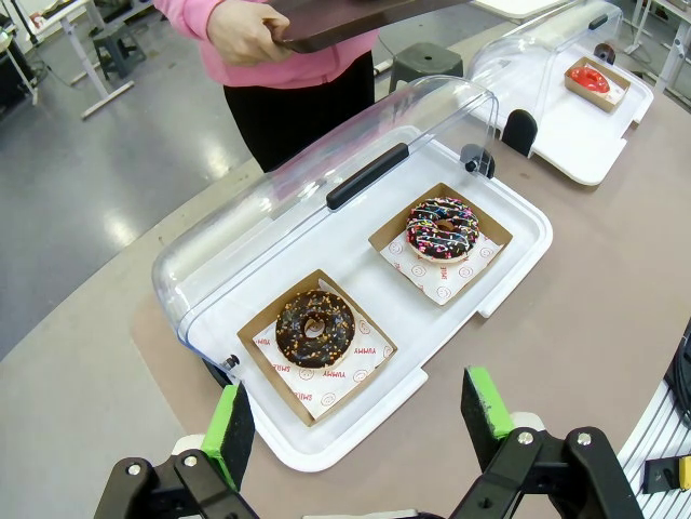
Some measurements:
<question>Is the spot at pixel <458, 474> nearer to the camera than the chocolate nut donut near <314, 325>, or the other way round?</question>
<answer>Closer: the spot at pixel <458, 474></answer>
<question>How far into the scene is the chocolate sprinkle donut near <441, 229>, counting from the camera, in inches?</question>
<answer>About 18.9 inches from the camera.</answer>
<question>How far is it from the chocolate nut donut near <314, 325> over to the chocolate sprinkle donut near <441, 229>, in inches?</question>
<answer>Roughly 7.7 inches.</answer>
<question>Not the pixel distance, the real one: how far is the spot at pixel <527, 51> from the spot at pixel <165, 361>, in inches?</question>
<answer>Just about 26.0 inches.</answer>
<question>The spot at pixel <527, 51> vs the spot at pixel <152, 102>, which is nearer the lens?</question>
<answer>The spot at pixel <527, 51> is closer to the camera.</answer>
<question>dist the spot at pixel <403, 440> to the spot at pixel <458, 474>, in inches?</question>
<answer>My estimate is 2.9 inches.</answer>
<question>I'm wondering how far the spot at pixel <518, 270> is from the spot at pixel <640, 274>. Report lengths in inches.</question>
<answer>8.7 inches</answer>
<question>Which one is less deep in the scene, the spot at pixel <403, 440> or the spot at pixel <640, 274>?</question>
<answer>Should be the spot at pixel <403, 440>.</answer>
